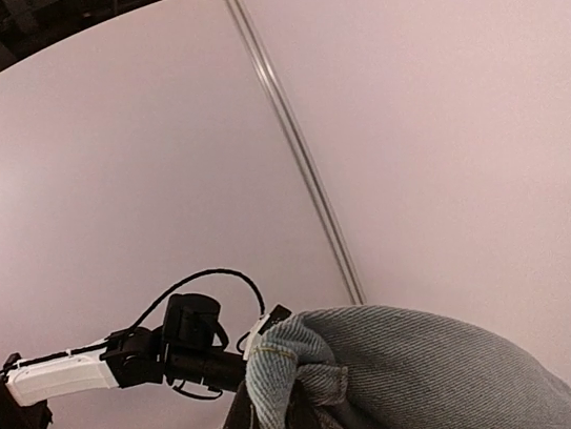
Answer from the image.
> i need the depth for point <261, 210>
0.797 metres
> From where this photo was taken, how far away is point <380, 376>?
0.104 metres
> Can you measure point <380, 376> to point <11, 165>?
0.748 metres
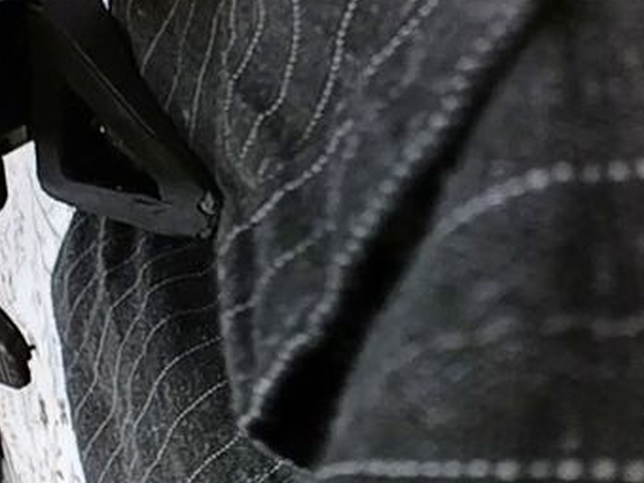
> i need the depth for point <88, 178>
0.160 metres
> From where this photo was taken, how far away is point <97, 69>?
0.145 metres
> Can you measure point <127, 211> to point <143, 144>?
0.018 metres
